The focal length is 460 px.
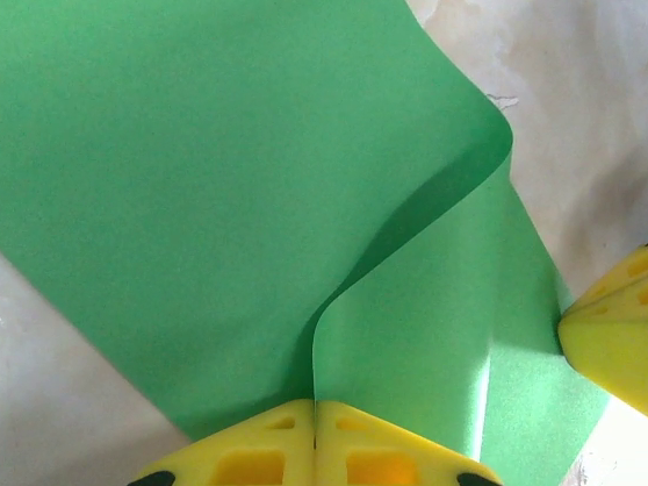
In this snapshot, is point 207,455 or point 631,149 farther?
point 631,149

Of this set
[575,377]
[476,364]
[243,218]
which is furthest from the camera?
[575,377]

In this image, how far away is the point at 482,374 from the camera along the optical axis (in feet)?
0.380

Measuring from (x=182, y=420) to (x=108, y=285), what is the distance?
2.9cm

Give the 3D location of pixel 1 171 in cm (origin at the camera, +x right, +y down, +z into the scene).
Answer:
(-5.2, -1.1, 7.2)

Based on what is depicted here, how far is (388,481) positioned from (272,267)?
0.145ft

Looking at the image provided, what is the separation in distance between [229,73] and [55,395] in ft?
0.217

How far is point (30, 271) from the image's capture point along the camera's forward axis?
0.073m

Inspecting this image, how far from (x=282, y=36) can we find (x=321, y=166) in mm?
27

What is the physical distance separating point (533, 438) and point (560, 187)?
0.072m

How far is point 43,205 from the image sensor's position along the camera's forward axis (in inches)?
2.92

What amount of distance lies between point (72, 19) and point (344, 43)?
0.053 m

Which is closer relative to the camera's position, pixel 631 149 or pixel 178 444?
pixel 178 444

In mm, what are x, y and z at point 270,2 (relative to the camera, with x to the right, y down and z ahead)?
(-11, -48, 93)

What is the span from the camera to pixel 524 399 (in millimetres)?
125

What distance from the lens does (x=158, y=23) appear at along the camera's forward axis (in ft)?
0.272

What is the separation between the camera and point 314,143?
3.83 inches

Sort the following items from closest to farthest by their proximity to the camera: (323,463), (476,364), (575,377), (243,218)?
(323,463) → (243,218) → (476,364) → (575,377)

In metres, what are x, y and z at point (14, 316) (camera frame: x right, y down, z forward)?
(-0.050, 0.012, 0.072)

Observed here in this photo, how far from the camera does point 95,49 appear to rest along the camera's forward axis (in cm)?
7.8

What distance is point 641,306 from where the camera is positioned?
0.354ft

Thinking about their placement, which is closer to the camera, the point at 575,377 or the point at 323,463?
the point at 323,463

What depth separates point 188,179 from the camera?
8.5cm
